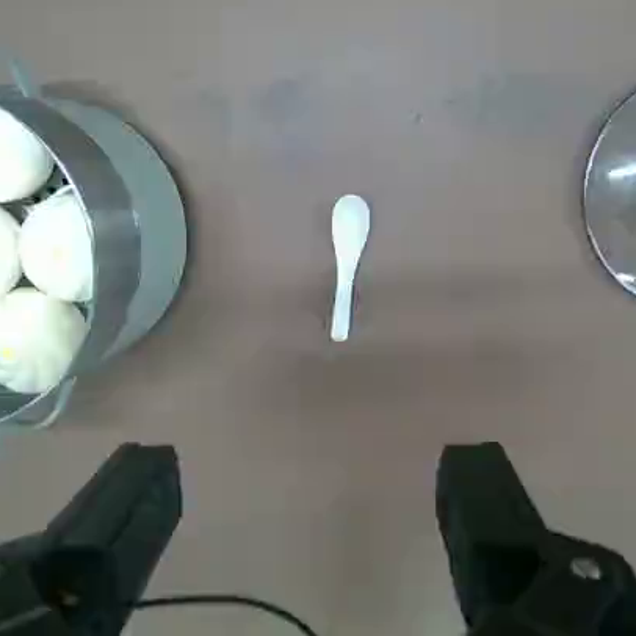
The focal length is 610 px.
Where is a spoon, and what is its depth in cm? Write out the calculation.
Location: (348, 251)
Edge pixels: (349, 336), (351, 195)
Apparent size = sqrt((351 - 349)**2 + (336 - 195)**2) = 141 px
Physical size ~ 14.0 cm
Distance from the camera = focal length * physical size / apparent size = 610 * 14.0 / 141 = 60.6 cm
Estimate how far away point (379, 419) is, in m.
0.620
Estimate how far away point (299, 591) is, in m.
0.654
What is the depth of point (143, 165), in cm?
51.0
